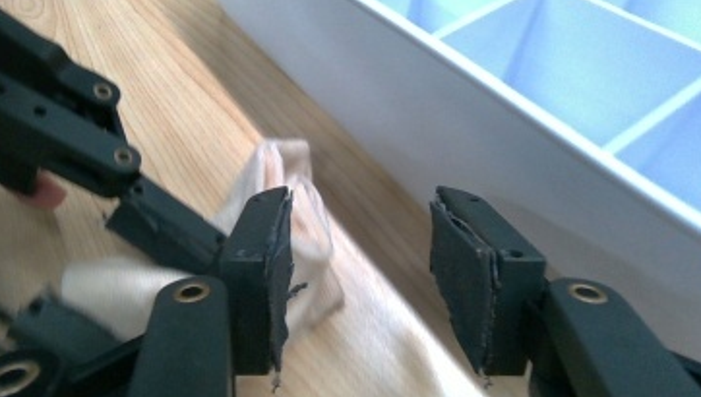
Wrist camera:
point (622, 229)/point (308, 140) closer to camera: point (622, 229)
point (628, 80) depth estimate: 0.146 m
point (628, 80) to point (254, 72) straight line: 0.165 m
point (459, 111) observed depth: 0.103 m
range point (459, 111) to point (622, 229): 0.042 m
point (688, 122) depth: 0.136 m
